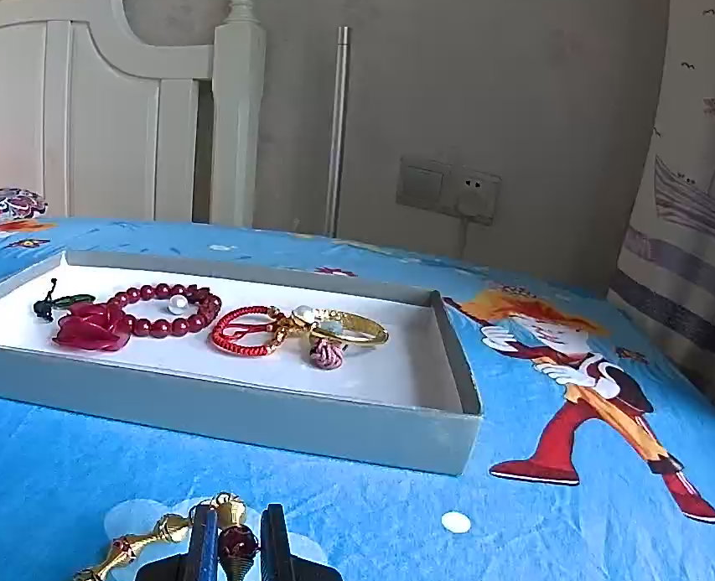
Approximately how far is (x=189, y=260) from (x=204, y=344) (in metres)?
0.093

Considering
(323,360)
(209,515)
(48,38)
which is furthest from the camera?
(48,38)

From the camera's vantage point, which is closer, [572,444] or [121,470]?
[121,470]

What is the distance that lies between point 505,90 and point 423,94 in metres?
0.145

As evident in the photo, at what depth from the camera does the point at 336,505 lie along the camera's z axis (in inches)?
7.58

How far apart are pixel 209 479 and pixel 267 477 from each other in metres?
0.024

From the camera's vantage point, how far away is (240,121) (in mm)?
880

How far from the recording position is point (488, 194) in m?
0.886

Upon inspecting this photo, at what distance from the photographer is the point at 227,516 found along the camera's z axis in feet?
0.383

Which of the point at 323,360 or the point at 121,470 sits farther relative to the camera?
the point at 323,360

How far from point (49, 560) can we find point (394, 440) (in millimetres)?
147

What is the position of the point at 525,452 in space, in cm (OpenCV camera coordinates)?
(9.1, 7.9, 25.3)

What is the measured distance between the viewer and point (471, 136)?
868 mm

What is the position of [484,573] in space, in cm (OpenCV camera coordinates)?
(5.3, 10.1, 16.9)

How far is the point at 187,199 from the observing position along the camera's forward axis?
0.964m

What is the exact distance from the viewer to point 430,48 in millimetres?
842

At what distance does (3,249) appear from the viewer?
456mm
